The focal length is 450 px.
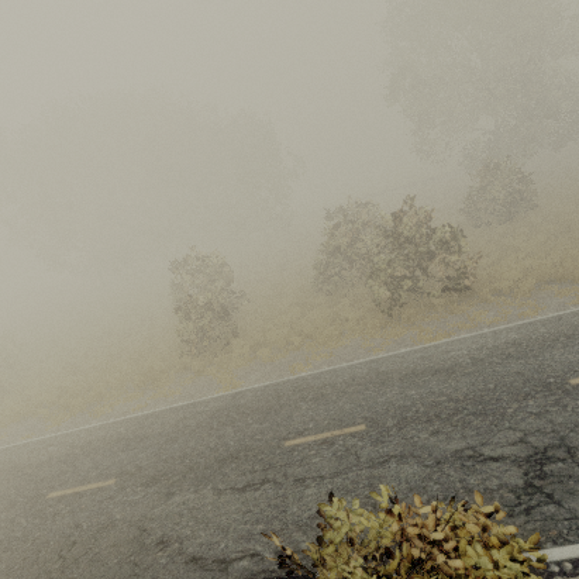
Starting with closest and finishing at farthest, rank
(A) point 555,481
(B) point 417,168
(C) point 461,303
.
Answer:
1. (A) point 555,481
2. (C) point 461,303
3. (B) point 417,168

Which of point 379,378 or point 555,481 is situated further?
point 379,378

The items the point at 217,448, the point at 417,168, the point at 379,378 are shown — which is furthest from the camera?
the point at 417,168

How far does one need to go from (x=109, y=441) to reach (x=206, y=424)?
3004 millimetres

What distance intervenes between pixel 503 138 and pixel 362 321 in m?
23.3

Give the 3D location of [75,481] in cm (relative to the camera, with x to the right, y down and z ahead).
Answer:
(-523, 467, 1044)

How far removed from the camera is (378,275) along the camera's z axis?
51.7 ft

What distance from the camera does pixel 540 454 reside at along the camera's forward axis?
7444 millimetres

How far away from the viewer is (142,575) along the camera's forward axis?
279 inches

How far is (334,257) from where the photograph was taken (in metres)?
20.4

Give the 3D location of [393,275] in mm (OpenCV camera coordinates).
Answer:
(3451, -426, 15383)

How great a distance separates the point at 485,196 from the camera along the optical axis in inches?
943

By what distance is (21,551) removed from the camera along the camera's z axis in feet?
27.6

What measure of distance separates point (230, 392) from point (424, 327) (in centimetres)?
643

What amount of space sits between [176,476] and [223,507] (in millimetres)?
1815

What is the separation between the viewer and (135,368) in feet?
60.3

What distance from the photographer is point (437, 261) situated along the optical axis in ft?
51.3

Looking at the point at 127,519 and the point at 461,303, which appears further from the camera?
the point at 461,303

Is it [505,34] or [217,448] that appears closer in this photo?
[217,448]

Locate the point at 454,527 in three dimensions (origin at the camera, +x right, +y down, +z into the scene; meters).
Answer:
(1.49, 2.18, 4.05)
